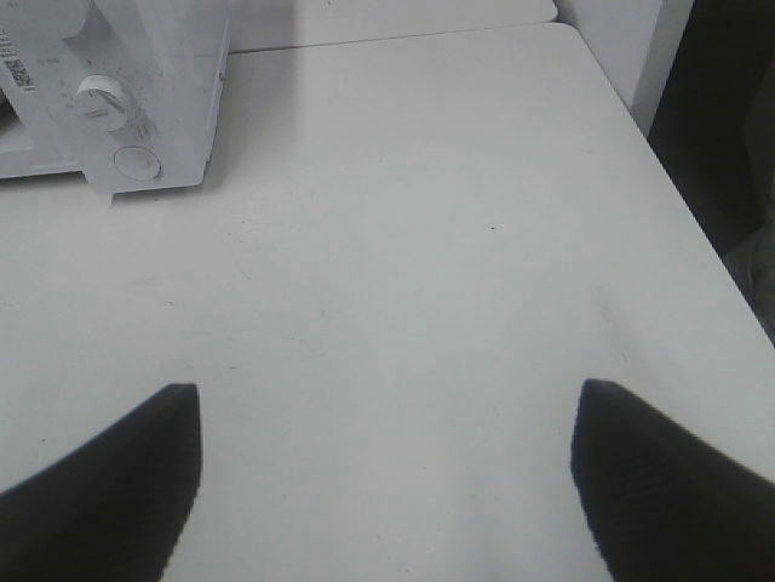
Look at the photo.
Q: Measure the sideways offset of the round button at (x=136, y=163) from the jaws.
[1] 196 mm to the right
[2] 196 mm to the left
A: [2] 196 mm to the left
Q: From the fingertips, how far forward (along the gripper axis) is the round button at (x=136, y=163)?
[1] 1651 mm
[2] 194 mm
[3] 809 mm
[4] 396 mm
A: [4] 396 mm
